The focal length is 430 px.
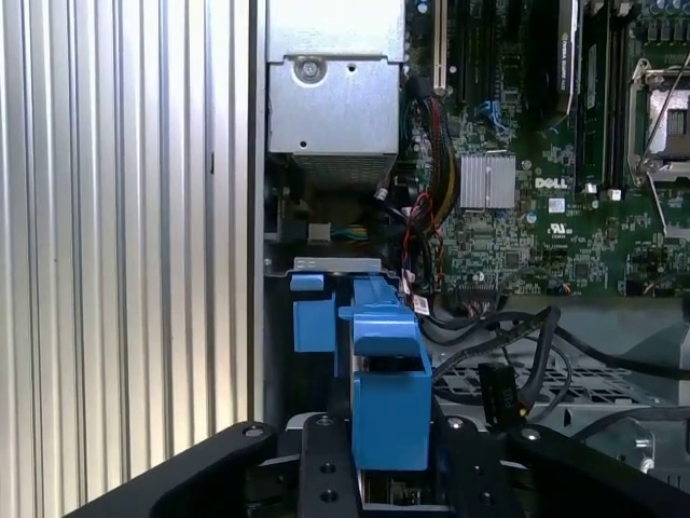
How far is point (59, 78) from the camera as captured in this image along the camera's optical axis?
1.175 feet

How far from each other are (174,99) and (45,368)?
256 mm

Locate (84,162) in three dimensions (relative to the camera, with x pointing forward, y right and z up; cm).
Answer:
(36.0, -22.1, 8.7)

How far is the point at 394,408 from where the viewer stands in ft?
0.375

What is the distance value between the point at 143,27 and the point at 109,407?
326 millimetres

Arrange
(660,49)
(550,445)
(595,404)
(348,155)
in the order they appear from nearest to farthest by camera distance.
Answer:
(550,445) < (348,155) < (595,404) < (660,49)

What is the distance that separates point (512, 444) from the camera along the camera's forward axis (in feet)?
0.338

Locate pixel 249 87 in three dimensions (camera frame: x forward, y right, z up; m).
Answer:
(0.361, -0.081, 0.150)

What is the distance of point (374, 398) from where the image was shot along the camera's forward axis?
114mm

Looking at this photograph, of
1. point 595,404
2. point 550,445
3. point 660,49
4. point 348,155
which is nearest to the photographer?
point 550,445

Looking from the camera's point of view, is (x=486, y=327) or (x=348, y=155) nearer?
(x=348, y=155)

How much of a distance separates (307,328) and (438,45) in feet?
0.818

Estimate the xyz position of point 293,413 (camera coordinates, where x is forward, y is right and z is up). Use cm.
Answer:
(30.6, -3.6, -10.7)

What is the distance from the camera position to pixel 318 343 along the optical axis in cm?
21.7

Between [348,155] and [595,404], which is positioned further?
[595,404]

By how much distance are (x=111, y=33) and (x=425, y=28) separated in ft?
0.863

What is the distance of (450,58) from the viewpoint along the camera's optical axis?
1.121ft

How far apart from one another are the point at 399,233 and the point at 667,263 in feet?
0.781

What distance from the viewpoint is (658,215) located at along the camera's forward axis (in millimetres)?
352

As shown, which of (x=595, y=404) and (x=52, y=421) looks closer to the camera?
(x=595, y=404)

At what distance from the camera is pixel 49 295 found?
363 mm

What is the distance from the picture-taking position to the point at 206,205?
363 mm

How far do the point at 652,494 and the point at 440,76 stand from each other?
317 millimetres
